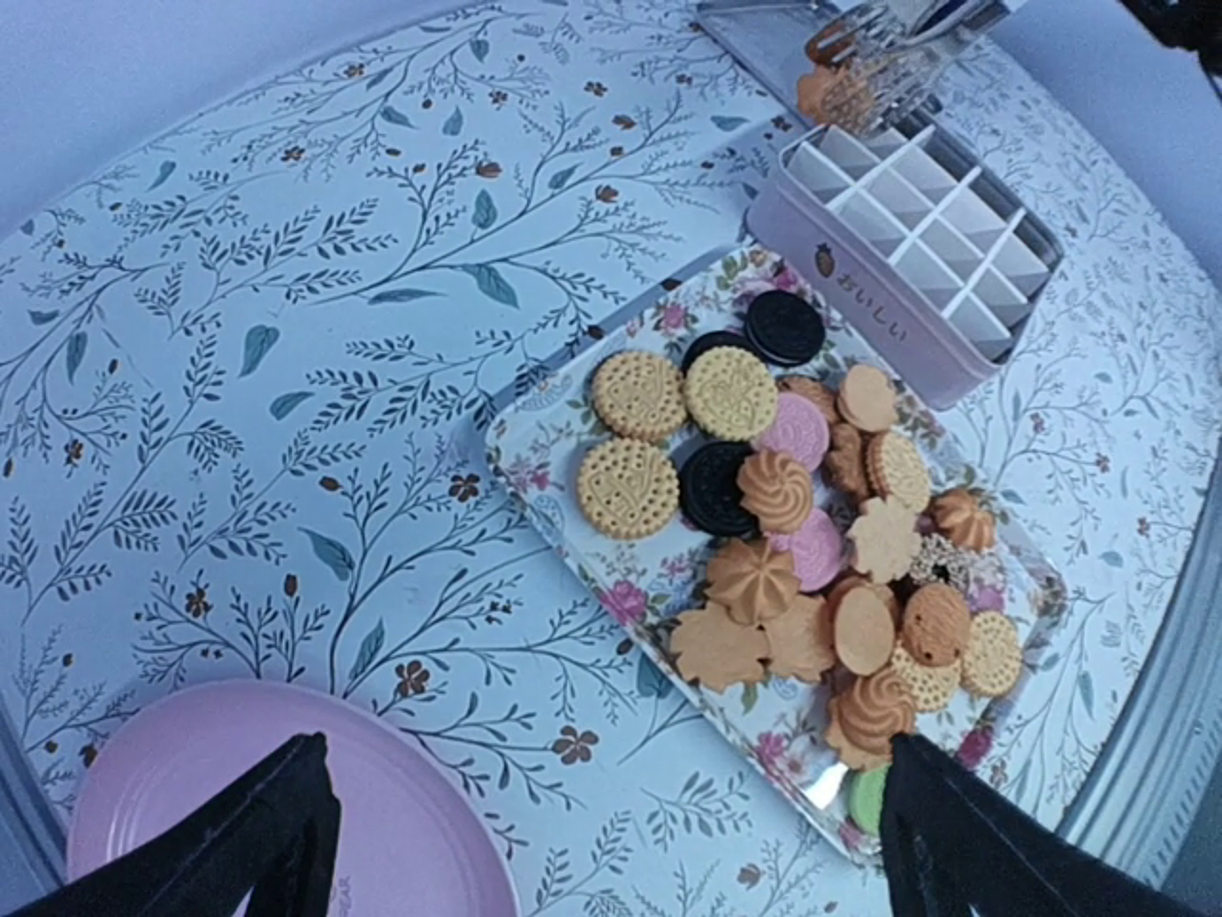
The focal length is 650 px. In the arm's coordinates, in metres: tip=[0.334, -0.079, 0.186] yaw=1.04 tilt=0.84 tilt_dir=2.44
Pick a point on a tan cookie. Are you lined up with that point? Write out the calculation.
Tan cookie: pixel (625, 478)
Going straight down, the gripper lands at: (529, 727)
Offset right in the picture ≈ 0.040 m
Offset up in the picture ≈ 0.110 m
Picture right, in the arm's axes = (cos(yaw), sin(yaw)) = (cos(1.04), sin(1.04)) = (0.506, 0.862)
Picture up, in the arm's axes = (-sin(yaw), cos(yaw)) = (-0.862, 0.506)
Move = offset right × picture right + offset up × picture up = 0.040 × (0.506, 0.862) + 0.110 × (-0.862, 0.506) = (-0.075, 0.090) m
New position = tip + move = (0.334, -0.079) + (-0.075, 0.090) = (0.259, 0.011) m
Distance to move = √((-0.075)² + 0.090²) = 0.117 m
Lined up (within 0.02 m)? 0.117 ≥ 0.02, so no
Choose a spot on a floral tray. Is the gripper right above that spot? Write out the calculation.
Floral tray: pixel (642, 581)
Going straight down, the gripper lands at: (529, 727)
Offset right in the picture ≈ 0.049 m
Offset up in the picture ≈ 0.066 m
Picture right, in the arm's axes = (cos(yaw), sin(yaw)) = (cos(1.04), sin(1.04)) = (0.506, 0.862)
Picture up, in the arm's axes = (-sin(yaw), cos(yaw)) = (-0.862, 0.506)
Move = offset right × picture right + offset up × picture up = 0.049 × (0.506, 0.862) + 0.066 × (-0.862, 0.506) = (-0.032, 0.076) m
New position = tip + move = (0.334, -0.079) + (-0.032, 0.076) = (0.302, -0.003) m
Distance to move = √((-0.032)² + 0.076²) = 0.082 m
Lined up (within 0.02 m)? 0.082 ≥ 0.02, so no
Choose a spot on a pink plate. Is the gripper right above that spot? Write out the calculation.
Pink plate: pixel (413, 841)
Going straight down, the gripper lands at: (529, 727)
Offset right in the picture ≈ -0.048 m
Offset up in the picture ≈ -0.053 m
Picture right, in the arm's axes = (cos(yaw), sin(yaw)) = (cos(1.04), sin(1.04)) = (0.506, 0.862)
Picture up, in the arm's axes = (-sin(yaw), cos(yaw)) = (-0.862, 0.506)
Move = offset right × picture right + offset up × picture up = -0.048 × (0.506, 0.862) + (-0.053) × (-0.862, 0.506) = (0.021, -0.068) m
New position = tip + move = (0.334, -0.079) + (0.021, -0.068) = (0.355, -0.147) m
Distance to move = √(0.021² + (-0.068)²) = 0.071 m
Lined up (within 0.02 m)? 0.071 ≥ 0.02, so no
